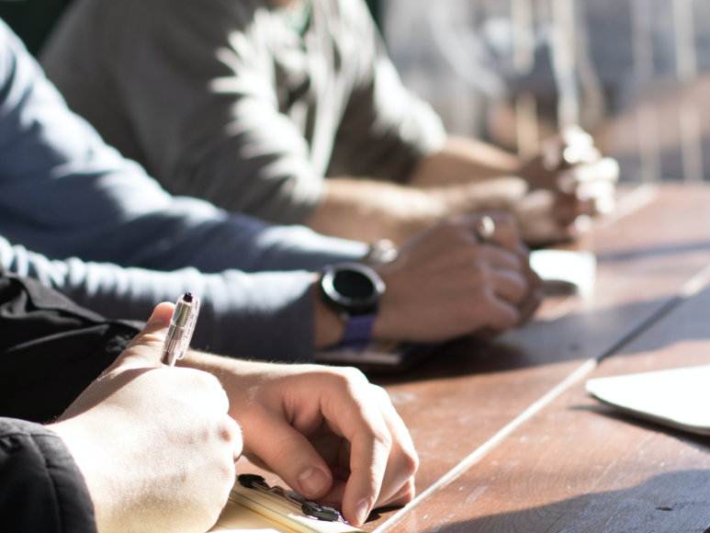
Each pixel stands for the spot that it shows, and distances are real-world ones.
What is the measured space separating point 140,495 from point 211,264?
77cm

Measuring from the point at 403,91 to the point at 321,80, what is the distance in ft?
0.92

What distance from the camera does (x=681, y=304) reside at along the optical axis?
4.43 ft

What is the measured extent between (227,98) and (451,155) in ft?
1.91

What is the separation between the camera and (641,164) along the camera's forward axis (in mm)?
4270

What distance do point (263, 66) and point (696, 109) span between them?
252 cm

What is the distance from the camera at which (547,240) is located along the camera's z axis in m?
1.73

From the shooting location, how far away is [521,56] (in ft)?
14.2

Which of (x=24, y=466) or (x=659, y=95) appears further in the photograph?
(x=659, y=95)

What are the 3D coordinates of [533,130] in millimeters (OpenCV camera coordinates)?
(647, -493, 4363)

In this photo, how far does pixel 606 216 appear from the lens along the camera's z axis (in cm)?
192

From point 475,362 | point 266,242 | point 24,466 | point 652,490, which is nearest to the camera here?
point 24,466

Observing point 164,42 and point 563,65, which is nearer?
point 164,42

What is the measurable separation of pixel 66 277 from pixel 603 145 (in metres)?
3.34

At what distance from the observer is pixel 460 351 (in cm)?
120

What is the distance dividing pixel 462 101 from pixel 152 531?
3.86m

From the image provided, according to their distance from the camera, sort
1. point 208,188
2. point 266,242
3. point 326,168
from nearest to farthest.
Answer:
point 266,242, point 208,188, point 326,168

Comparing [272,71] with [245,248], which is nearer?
[245,248]

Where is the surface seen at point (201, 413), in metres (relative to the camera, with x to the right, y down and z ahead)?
(-0.09, 0.08, 0.71)

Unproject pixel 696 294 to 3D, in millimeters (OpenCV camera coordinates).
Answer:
(401, 33, 1397)

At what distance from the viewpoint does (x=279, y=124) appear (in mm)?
1823

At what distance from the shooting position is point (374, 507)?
2.53ft

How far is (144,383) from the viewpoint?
0.72 meters
